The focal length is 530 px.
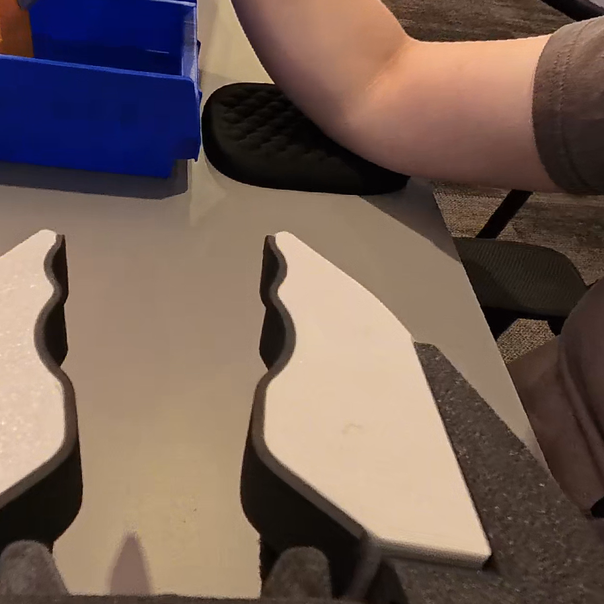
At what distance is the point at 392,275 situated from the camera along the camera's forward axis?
1.421 ft

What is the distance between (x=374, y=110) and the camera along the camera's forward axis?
0.430m

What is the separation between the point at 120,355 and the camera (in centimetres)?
31.9

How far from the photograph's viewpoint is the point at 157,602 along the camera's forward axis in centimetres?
5.2

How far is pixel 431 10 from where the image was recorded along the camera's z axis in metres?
2.387

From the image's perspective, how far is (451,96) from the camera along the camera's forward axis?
0.405m

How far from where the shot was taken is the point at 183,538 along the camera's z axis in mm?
277
